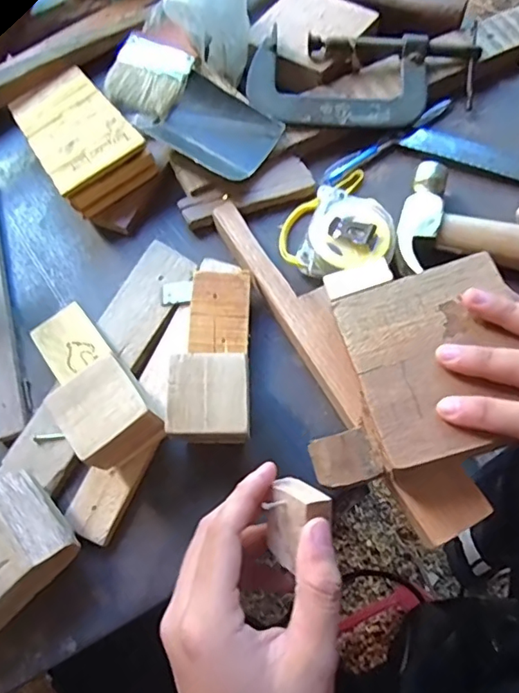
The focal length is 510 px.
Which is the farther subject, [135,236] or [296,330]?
[135,236]

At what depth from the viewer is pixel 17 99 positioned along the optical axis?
0.458 metres

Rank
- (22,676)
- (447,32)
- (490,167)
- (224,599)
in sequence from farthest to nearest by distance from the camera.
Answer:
(447,32)
(490,167)
(22,676)
(224,599)

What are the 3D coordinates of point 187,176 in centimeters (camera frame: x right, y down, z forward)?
(-5.9, -13.8, 42.1)

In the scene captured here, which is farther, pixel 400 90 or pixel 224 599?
pixel 400 90

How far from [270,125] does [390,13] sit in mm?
170

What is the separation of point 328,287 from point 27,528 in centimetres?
22.9

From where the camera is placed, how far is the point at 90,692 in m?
0.459

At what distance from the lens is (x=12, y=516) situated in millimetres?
296

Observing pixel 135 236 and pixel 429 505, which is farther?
pixel 135 236

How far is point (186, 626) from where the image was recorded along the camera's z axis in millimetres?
227

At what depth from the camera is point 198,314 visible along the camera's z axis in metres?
0.362

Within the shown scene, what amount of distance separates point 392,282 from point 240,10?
0.297m

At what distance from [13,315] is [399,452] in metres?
0.306

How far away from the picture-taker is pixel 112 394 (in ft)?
0.999

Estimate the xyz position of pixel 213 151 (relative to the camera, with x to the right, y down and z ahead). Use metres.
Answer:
(-0.038, -0.160, 0.427)

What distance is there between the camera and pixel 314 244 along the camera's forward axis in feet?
1.237

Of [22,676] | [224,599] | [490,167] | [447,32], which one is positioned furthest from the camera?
[447,32]

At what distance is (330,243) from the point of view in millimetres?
375

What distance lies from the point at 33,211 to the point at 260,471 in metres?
0.319

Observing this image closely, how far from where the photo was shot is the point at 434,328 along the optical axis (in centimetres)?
30.1

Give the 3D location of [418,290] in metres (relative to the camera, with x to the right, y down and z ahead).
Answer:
(0.096, -0.034, 0.311)

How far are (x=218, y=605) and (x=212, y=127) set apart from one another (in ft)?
1.193
